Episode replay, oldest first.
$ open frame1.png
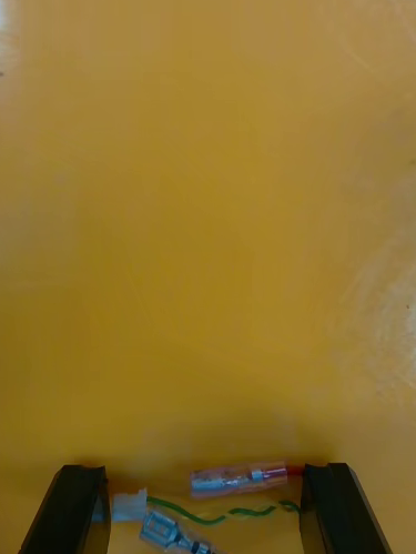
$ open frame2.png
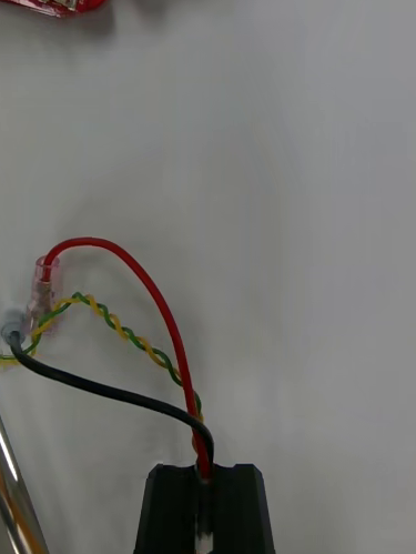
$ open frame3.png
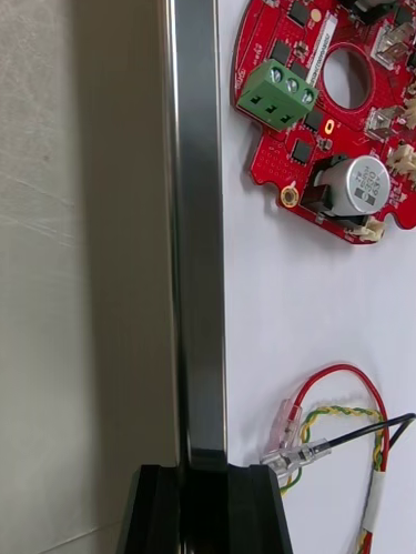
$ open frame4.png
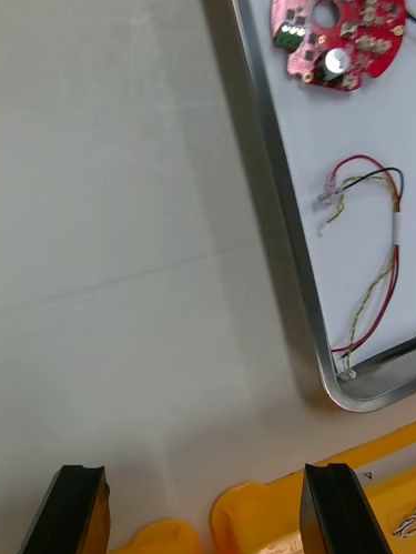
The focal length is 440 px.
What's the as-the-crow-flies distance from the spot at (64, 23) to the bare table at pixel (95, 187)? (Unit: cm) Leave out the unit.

9.1

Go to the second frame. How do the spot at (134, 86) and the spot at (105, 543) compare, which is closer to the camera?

spot at (134, 86)

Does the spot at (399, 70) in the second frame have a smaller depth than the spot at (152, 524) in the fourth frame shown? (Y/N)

Y.

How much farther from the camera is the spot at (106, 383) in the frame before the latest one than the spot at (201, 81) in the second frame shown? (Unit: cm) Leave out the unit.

2.7

